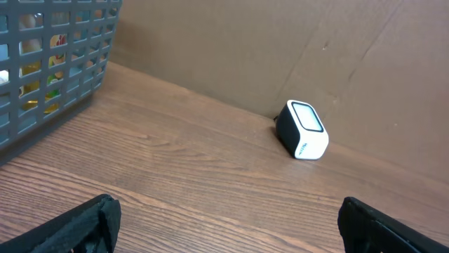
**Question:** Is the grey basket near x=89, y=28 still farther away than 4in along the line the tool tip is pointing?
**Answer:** Yes

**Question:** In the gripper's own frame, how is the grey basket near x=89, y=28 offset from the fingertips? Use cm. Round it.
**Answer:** Left: 17cm / up: 6cm / forward: 23cm

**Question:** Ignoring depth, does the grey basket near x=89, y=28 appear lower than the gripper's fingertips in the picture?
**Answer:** No

